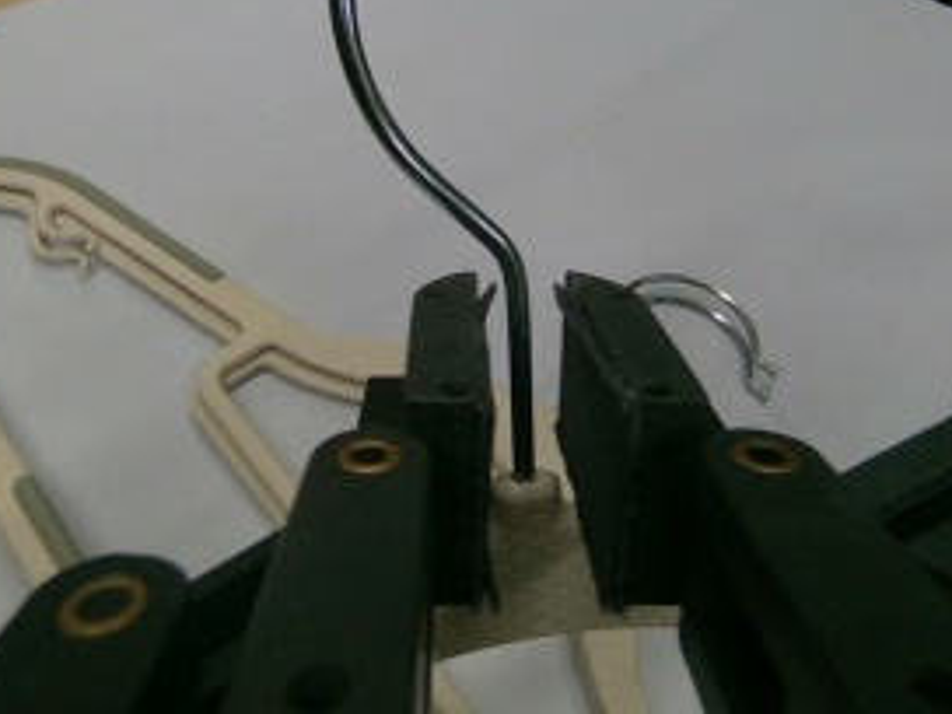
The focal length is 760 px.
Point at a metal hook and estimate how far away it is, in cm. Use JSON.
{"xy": [670, 288], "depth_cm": 26.1}
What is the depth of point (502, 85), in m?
0.323
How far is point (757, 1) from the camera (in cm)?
37.8
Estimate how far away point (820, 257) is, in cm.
27.3
